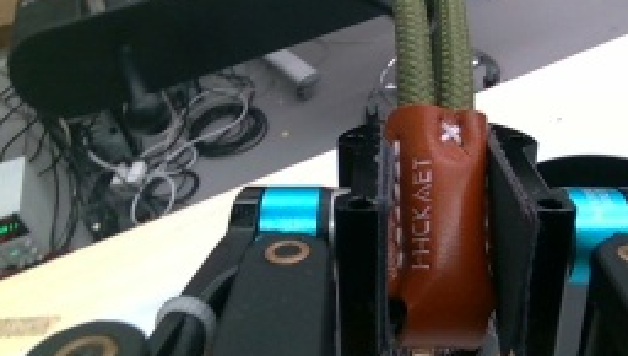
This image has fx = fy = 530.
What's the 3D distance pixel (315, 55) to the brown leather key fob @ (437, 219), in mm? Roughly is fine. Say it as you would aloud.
one thousand eight hundred sixty-six millimetres
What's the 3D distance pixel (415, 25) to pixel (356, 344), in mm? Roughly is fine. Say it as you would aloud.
fifty-five millimetres
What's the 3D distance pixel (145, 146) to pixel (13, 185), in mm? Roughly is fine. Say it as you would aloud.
three hundred fifty-eight millimetres
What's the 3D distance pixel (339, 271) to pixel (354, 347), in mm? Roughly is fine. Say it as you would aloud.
thirteen millimetres
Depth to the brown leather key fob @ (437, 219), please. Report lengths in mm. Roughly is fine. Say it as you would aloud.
eighty-five millimetres
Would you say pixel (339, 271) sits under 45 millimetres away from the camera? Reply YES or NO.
NO
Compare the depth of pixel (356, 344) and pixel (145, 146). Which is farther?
pixel (145, 146)
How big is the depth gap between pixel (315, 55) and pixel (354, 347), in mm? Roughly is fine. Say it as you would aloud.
one thousand eight hundred fifteen millimetres
